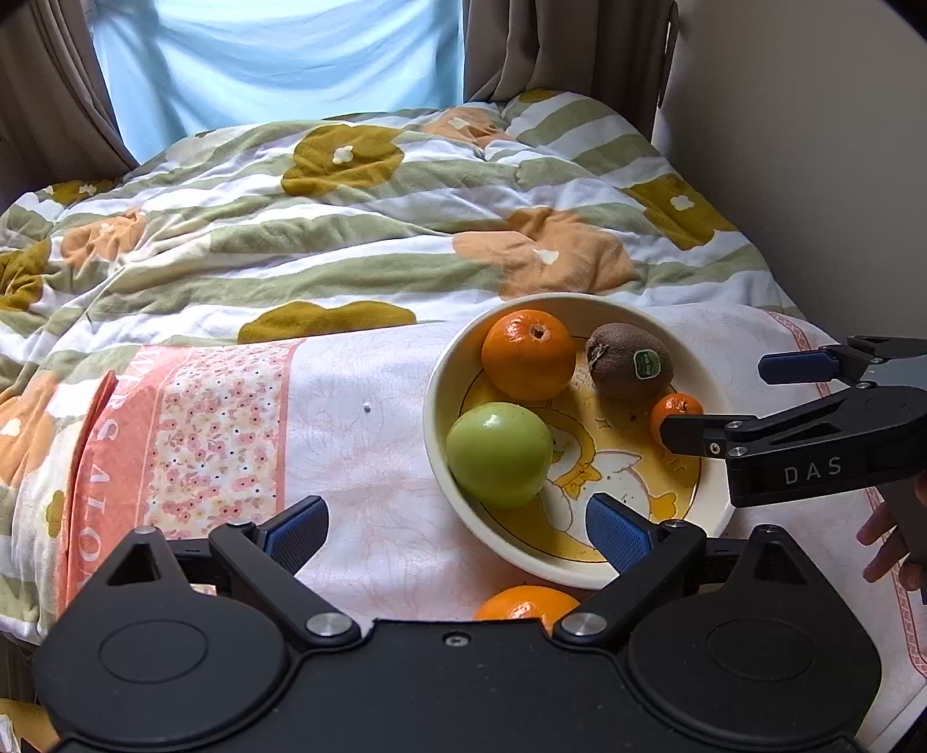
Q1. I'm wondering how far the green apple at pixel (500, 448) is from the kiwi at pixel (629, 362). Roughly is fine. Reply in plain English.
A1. Best guess: 4 inches.

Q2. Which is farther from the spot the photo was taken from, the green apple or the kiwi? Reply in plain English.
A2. Looks like the kiwi.

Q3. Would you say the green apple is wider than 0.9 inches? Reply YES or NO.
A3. YES

